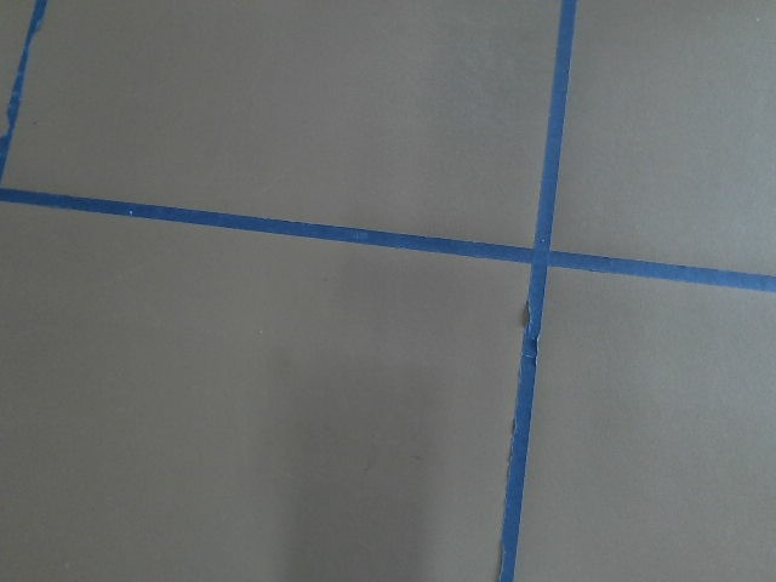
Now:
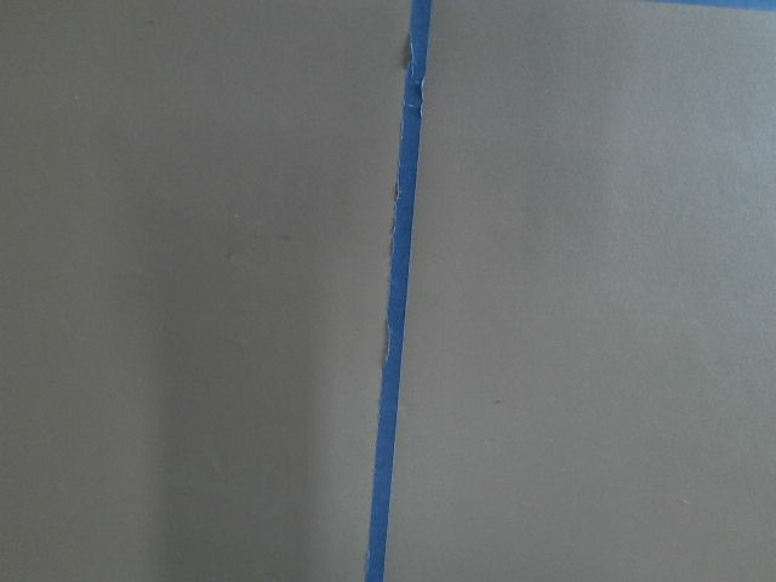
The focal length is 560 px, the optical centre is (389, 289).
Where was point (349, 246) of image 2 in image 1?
[471, 470]
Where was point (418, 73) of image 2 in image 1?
[534, 331]
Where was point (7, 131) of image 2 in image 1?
[203, 353]
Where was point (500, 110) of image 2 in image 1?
[602, 365]
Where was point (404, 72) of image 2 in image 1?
[522, 329]
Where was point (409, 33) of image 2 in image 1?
[527, 300]
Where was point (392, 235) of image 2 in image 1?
[508, 463]
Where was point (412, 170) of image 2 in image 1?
[528, 408]
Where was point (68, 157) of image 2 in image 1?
[247, 377]
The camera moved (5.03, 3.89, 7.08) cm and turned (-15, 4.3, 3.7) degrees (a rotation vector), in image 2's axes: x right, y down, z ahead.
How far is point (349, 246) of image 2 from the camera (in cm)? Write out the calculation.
In image 1: (471, 470)
Lens distortion: small
Corrected for the turn = (471, 470) rotated by (15, -4.3, -3.7) degrees = (432, 313)
Disparity in x = 432 − 349 = 83 px
Pixels from centre = 432 − 389 = 43 px
Depth = (focal length × move right − pixels from centre × move ahead) / disparity = (560 × 5.03 − 43 × 7.08) / 83 = (2816.8 − 304.44) / 83 = 2512.36 / 83 = 30.3 cm
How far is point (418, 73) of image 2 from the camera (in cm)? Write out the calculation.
In image 1: (534, 331)
Lens distortion: small
Corrected for the turn = (534, 331) rotated by (15, -4.3, -3.7) degrees = (489, 175)
Disparity in y = 175 − 73 = 102 px
Pixels from centre = 175 − 289 = -114 px
Depth = (focal length × move down − pixels from centre × move ahead) / disparity = (560 × 3.89 − (-114) × 7.08) / 102 = (2178.4 − (-807.12)) / 102 = 2985.52 / 102 = 29.3 cm
